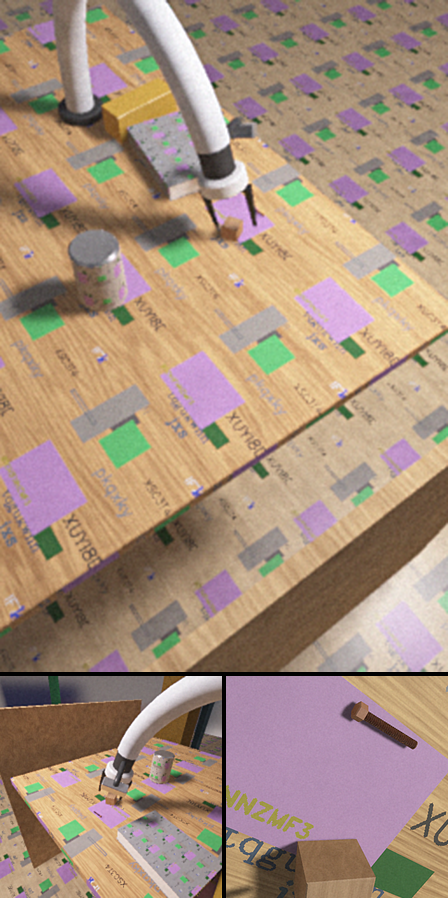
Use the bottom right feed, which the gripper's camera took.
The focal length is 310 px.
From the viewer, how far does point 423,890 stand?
17.5cm

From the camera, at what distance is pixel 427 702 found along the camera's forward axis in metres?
0.126

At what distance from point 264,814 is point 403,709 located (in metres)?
0.071

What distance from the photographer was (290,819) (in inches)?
5.30

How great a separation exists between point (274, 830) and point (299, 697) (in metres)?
0.058

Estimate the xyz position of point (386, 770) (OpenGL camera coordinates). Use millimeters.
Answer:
(22, 7, -135)

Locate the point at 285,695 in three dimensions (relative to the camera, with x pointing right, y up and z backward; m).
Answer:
(-0.018, 0.033, -0.112)

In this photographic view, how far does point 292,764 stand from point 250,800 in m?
0.023

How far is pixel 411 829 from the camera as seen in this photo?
153 mm

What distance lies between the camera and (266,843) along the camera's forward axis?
13.7 cm

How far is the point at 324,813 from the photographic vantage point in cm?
13.7

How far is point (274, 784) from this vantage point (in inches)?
4.96

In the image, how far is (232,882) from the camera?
142 mm

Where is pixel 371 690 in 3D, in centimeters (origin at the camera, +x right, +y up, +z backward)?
(1.3, 3.7, -11.9)

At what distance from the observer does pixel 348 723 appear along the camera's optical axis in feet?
0.401

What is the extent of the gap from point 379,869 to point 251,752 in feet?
0.289
